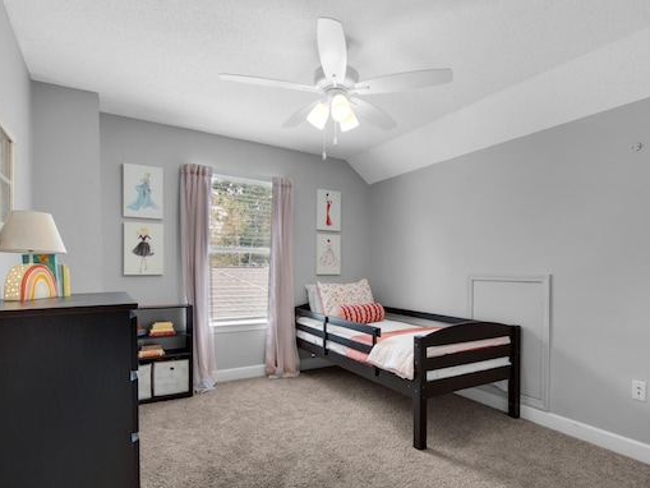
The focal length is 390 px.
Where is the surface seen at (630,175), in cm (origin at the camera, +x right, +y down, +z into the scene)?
(185, -41, 232)

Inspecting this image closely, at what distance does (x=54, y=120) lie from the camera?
282 centimetres

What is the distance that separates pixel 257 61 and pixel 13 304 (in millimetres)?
1794

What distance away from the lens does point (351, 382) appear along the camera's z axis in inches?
148

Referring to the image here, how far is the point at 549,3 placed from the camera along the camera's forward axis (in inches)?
70.6

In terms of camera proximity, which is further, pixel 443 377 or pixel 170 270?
pixel 170 270

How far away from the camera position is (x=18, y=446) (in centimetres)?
117

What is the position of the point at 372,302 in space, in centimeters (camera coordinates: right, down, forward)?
(50, 61, 413)

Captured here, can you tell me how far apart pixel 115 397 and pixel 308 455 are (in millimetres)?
1383

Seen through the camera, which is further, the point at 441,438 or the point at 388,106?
the point at 388,106

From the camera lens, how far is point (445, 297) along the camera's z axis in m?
3.59

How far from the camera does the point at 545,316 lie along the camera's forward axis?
8.95 ft

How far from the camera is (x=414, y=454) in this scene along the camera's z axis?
7.57 ft

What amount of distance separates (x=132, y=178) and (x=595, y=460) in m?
3.87

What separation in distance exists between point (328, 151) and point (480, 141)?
1.60 meters

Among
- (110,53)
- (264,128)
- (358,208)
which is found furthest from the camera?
(358,208)

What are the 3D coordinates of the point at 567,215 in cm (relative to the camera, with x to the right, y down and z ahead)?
(167, -20, 264)

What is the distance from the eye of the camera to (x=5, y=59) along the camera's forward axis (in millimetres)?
1974

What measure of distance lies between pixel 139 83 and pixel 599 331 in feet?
11.4

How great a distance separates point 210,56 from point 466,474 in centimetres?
277

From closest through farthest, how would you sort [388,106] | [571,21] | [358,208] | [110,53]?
[571,21]
[110,53]
[388,106]
[358,208]

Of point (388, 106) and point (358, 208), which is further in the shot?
point (358, 208)

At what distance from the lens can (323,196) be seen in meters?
4.35
